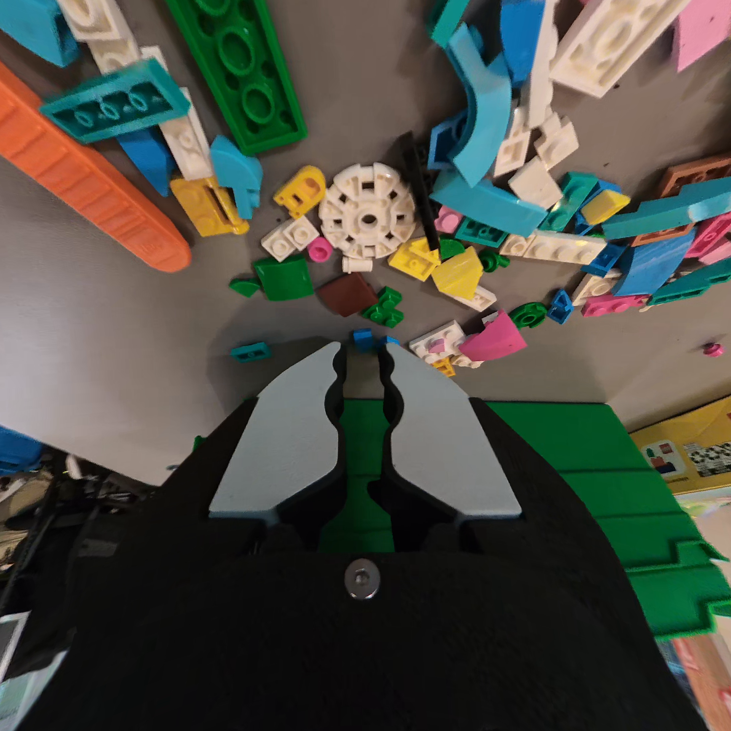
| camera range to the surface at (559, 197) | 8.7 centimeters |
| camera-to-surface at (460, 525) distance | 6.2 centimeters |
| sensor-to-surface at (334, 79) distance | 6.6 centimeters |
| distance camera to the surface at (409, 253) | 10.2 centimeters |
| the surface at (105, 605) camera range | 5.0 centimeters |
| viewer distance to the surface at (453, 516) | 6.3 centimeters |
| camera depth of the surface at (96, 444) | 23.7 centimeters |
